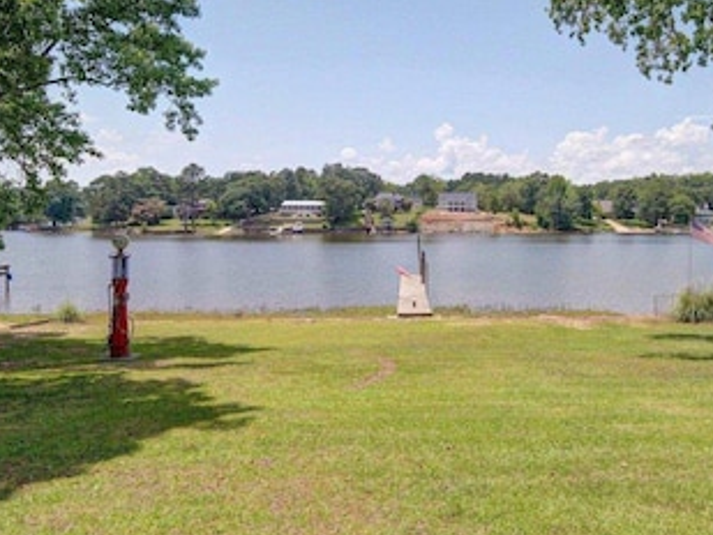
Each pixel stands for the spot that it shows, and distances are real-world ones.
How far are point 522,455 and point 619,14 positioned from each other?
11625mm

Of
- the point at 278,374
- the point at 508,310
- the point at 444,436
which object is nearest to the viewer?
the point at 444,436

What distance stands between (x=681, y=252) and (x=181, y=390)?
247 feet

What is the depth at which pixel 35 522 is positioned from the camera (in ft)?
14.3

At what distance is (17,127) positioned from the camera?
49.2 ft

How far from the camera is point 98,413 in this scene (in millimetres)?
7283

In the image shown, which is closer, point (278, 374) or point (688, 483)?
point (688, 483)

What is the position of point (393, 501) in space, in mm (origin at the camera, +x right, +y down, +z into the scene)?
(261, 1555, 4568)

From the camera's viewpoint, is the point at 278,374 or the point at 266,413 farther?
the point at 278,374

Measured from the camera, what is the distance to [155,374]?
32.1ft

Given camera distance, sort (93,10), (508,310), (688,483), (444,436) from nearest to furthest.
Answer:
(688,483) → (444,436) → (93,10) → (508,310)

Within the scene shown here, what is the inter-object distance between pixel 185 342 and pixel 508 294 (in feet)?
77.7

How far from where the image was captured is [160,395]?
8195 millimetres

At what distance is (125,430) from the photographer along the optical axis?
6.57m

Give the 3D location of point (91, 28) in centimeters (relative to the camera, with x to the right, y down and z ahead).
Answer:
(-557, -508, 1378)

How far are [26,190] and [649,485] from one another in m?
16.2

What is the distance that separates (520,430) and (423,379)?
275 cm

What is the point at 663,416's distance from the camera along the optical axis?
6592mm

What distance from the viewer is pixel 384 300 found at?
32.7 meters

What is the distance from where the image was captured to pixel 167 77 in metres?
14.0

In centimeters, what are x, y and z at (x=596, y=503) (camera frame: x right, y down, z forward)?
(160, 155, 444)

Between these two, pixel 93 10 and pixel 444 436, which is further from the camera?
pixel 93 10

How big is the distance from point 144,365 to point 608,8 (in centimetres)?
1167
